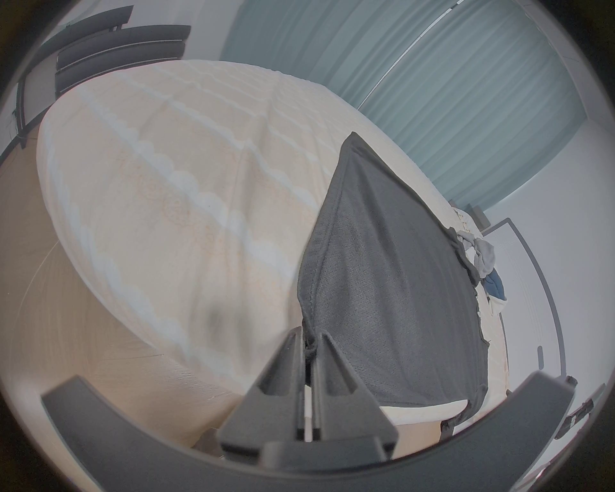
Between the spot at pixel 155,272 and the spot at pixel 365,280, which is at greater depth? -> The spot at pixel 365,280 is the more distant one.
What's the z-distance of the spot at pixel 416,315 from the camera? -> About 6.4 inches.
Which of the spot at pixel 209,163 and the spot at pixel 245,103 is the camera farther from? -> The spot at pixel 245,103, it's more distant.
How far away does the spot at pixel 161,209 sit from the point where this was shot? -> The depth is 3.2 inches.
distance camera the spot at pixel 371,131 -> The depth is 24.8 inches.
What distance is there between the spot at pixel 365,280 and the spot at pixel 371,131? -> They're about 30.5 inches apart.
